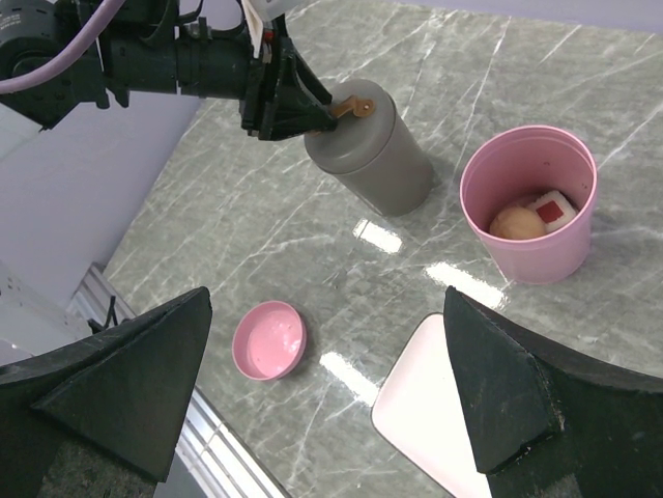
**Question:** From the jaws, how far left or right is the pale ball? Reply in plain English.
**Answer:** To line the gripper up with the pale ball, it needs to move 0.185 m to the right.

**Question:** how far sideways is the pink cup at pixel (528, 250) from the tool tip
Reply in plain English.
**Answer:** Relative to the jaws, the side-to-side position of the pink cup is 0.161 m to the right.

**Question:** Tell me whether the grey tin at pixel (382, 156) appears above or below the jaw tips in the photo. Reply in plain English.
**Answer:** The grey tin at pixel (382, 156) appears above the jaw tips in the photo.

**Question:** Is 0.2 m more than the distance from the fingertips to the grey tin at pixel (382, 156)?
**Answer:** nope

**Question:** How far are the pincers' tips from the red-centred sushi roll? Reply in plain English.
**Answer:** From the end effector fingertips to the red-centred sushi roll it is 0.374 m.

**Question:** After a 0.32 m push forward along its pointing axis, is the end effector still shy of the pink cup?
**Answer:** nope

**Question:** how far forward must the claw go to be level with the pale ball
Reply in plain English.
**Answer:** Depth-wise, along the approach, the pale ball lies in front of the fingers by 0.216 m.

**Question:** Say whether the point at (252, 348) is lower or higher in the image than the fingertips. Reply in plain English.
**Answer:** In the image, the point at (252, 348) appears lower than the fingertips.

